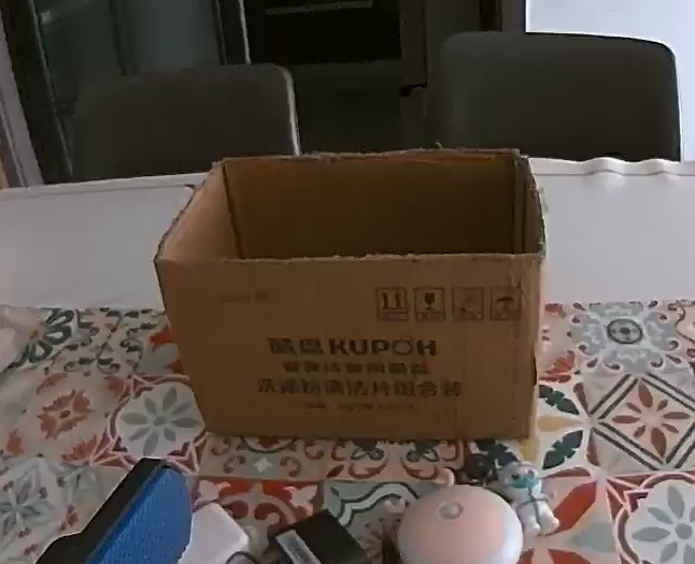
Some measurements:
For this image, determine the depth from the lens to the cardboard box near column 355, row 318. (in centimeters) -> ~38.9 centimeters.
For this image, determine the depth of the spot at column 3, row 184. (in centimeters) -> ~192.9 centimeters.
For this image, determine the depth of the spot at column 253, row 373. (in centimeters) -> ~43.0 centimeters.
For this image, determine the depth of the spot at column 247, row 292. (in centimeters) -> ~39.1 centimeters.
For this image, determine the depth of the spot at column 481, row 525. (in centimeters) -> ~34.9 centimeters.
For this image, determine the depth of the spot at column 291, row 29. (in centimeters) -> ~312.2 centimeters.
